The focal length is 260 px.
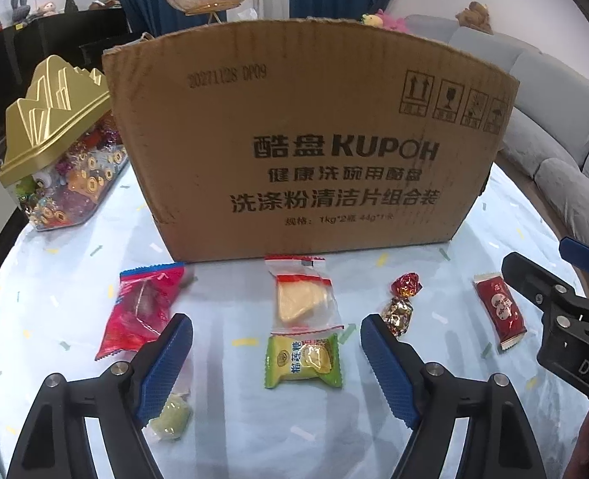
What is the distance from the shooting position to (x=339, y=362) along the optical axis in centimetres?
13.6

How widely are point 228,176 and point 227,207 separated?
0.071ft

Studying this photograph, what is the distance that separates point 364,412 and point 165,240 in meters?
0.163

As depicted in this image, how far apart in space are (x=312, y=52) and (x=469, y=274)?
0.651ft

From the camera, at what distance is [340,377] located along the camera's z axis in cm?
12.8

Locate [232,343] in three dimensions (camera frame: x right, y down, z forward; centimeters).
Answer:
(-3.7, 6.3, 14.4)

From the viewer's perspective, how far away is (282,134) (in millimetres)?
114

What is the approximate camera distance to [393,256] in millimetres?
191

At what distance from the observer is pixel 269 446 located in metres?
0.104

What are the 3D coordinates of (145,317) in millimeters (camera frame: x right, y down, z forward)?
(-85, 45, 126)

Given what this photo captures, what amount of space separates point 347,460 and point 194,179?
17.2 centimetres

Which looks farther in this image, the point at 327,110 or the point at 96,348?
the point at 96,348

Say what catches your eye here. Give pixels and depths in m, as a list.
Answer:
- pale blue cloth [70, 265]: 0.174 m
- green snack packet [304, 362]: 0.125 m
- cardboard box [308, 148]: 0.121 m

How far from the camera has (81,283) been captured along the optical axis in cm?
16.3

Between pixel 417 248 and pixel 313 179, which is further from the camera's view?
pixel 417 248

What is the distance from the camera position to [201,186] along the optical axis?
0.424 feet

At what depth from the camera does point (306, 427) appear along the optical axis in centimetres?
11.2

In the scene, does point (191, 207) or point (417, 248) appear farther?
point (417, 248)
